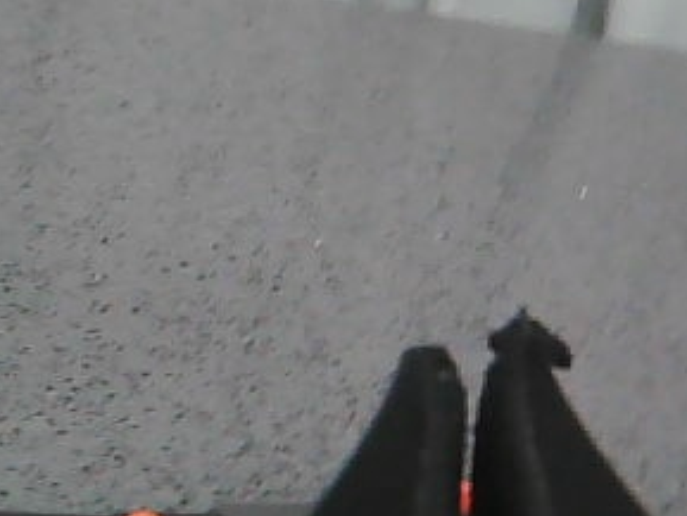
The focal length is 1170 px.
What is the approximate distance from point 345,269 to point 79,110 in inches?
5.40

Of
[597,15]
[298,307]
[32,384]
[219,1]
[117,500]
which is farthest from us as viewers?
[597,15]

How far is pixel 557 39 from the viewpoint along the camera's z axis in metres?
0.67

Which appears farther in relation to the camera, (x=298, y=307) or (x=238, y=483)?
(x=298, y=307)

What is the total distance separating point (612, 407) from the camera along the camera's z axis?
391mm

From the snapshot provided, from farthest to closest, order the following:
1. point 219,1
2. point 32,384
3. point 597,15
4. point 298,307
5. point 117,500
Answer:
point 597,15, point 219,1, point 298,307, point 32,384, point 117,500

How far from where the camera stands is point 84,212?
1.395 ft

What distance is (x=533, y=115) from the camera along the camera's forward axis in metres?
0.57

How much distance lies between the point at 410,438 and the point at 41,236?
33.2 cm

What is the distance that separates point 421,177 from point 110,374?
7.16 inches

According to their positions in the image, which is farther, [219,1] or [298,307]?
[219,1]

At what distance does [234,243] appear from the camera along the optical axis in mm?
426

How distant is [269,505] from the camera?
1.042 feet

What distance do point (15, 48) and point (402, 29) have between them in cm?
20.7

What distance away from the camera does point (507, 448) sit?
0.310 ft

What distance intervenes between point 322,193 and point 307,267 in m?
0.05

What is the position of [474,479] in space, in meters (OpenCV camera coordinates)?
(0.012, 0.020, 0.108)

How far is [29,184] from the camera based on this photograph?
43.4 cm

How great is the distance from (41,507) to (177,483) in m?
0.03

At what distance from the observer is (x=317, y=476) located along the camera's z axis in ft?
1.11

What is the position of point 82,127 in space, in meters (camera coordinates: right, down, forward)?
(-0.102, -0.052, 0.475)

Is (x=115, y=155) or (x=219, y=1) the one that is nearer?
(x=115, y=155)

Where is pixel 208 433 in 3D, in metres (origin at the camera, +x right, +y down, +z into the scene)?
(-0.037, 0.048, 0.345)
